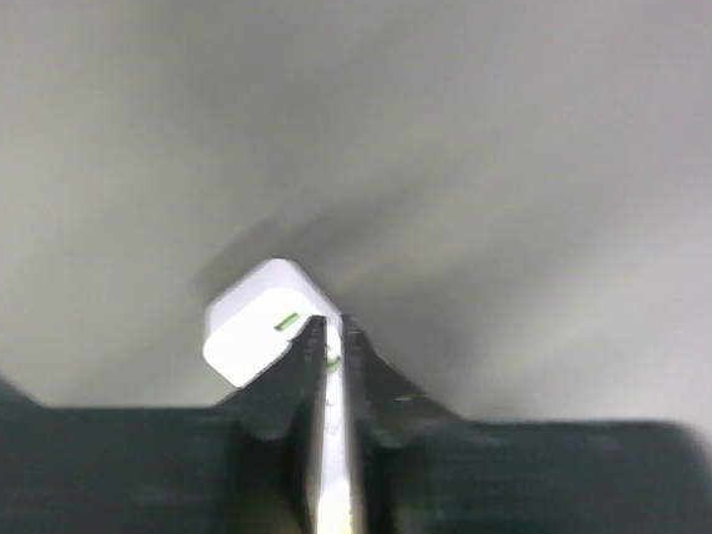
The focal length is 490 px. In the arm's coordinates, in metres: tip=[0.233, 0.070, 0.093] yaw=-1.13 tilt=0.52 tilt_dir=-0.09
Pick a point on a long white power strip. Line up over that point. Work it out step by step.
Long white power strip: pixel (261, 313)
Spot straight below the gripper: (283, 232)
Error right in the image: about -0.016 m
Error up in the image: about -0.024 m
Image right, in the arm's axes = (cos(yaw), sin(yaw)) = (cos(-1.13), sin(-1.13)) = (0.427, -0.904)
Image up, in the arm's axes = (-sin(yaw), cos(yaw)) = (0.904, 0.427)
Move = error right * image right + error up * image up = -0.016 * (0.427, -0.904) + (-0.024) * (0.904, 0.427) = (-0.029, 0.004) m
New position = tip + move = (0.233, 0.070) + (-0.029, 0.004) = (0.204, 0.074) m
Distance to move = sqrt((-0.029)^2 + 0.004^2) = 0.029 m
Lined up to begin with (within 0.02 m)? 0.029 >= 0.02, so no
